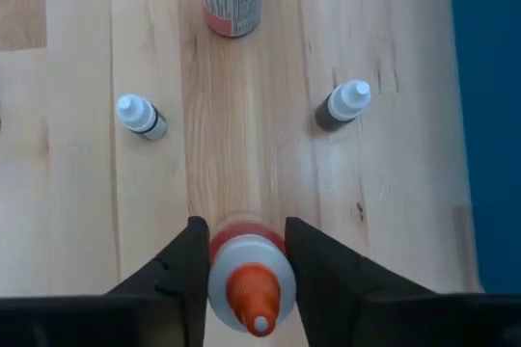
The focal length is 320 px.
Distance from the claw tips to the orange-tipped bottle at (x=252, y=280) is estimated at 1.1 inches.
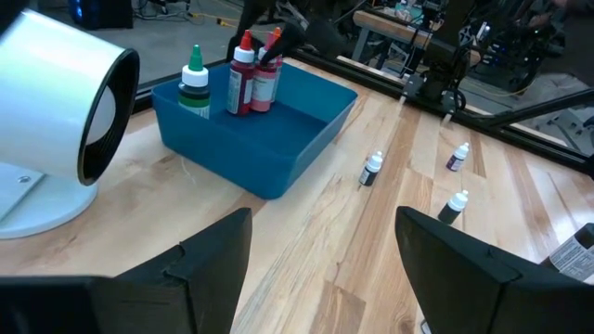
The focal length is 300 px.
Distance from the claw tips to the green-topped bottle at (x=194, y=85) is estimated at 10.7 inches.
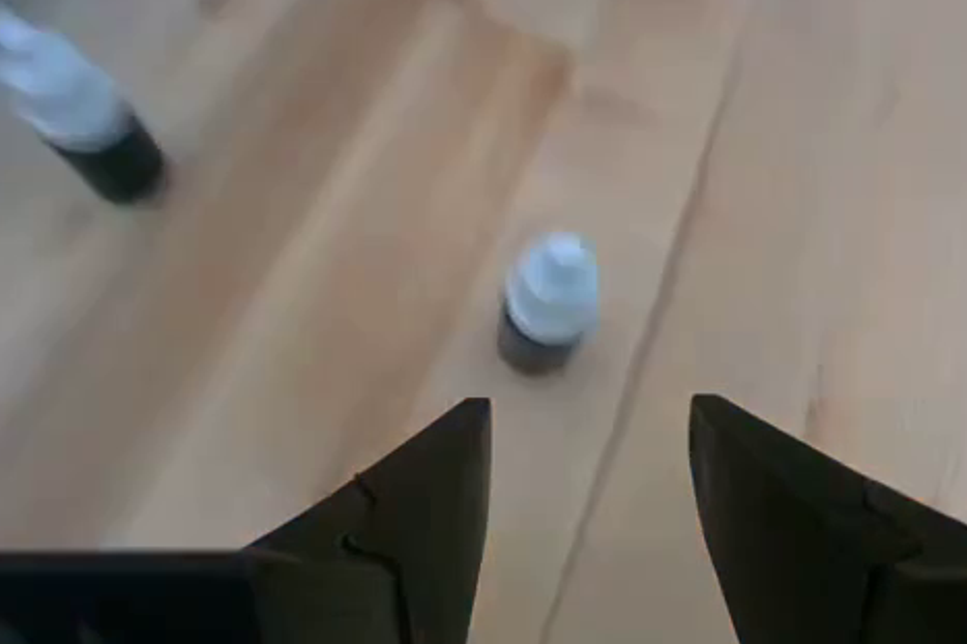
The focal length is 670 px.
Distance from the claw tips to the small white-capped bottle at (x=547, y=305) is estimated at 1.3 inches.
